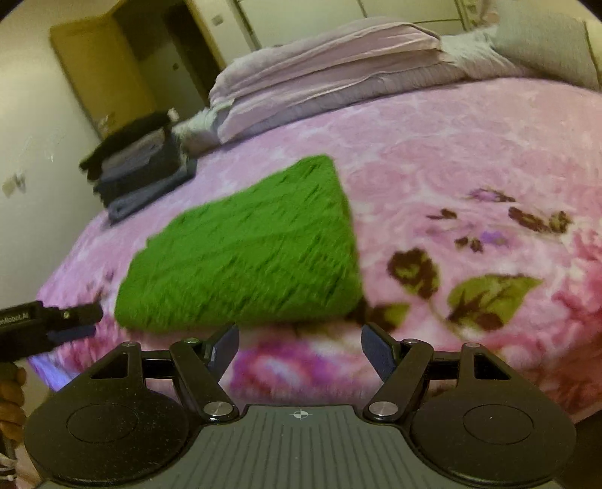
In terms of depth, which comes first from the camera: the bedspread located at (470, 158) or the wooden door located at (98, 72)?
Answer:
bedspread
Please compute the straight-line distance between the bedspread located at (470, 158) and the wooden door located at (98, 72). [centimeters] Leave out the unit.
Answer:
261.9
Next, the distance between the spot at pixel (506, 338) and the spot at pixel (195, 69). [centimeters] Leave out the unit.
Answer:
390.5
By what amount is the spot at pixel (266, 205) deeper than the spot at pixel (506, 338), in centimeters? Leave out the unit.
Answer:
13.3
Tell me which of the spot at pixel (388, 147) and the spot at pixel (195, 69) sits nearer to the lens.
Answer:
spot at pixel (388, 147)
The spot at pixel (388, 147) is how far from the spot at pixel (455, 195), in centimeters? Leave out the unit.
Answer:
20.5
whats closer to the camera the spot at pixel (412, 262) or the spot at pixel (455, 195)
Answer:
spot at pixel (412, 262)
